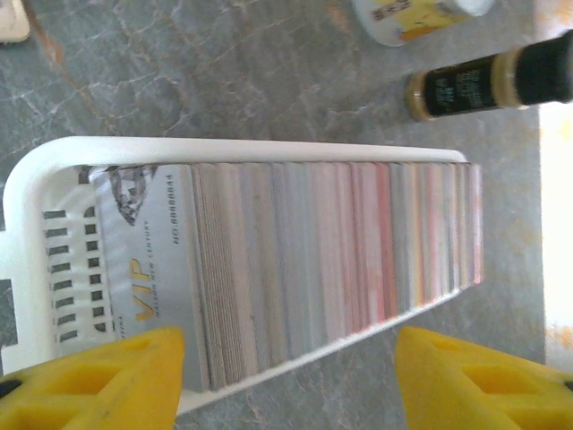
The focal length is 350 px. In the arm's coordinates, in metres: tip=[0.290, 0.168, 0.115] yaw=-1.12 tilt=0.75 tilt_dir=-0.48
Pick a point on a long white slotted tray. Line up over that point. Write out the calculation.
Long white slotted tray: at (38, 242)
Spot straight below the gripper: (220, 305)
Offset right in the picture ≈ -0.054 m
Offset up in the picture ≈ 0.025 m
Picture right, in the arm's axes = (cos(yaw), sin(yaw)) = (cos(-1.12), sin(-1.12)) = (0.436, -0.900)
Picture up, in the arm's axes = (-sin(yaw), cos(yaw)) = (0.900, 0.436)
Move = offset right × picture right + offset up × picture up = -0.054 × (0.436, -0.900) + 0.025 × (0.900, 0.436) = (-0.001, 0.059) m
Target = tip + move = (0.290, 0.168) + (-0.001, 0.059) = (0.289, 0.227) m
Length of the move = √((-0.001)² + 0.059²) = 0.059 m
Lined up before the move (within 0.02 m)? 0.059 ≥ 0.02, so no
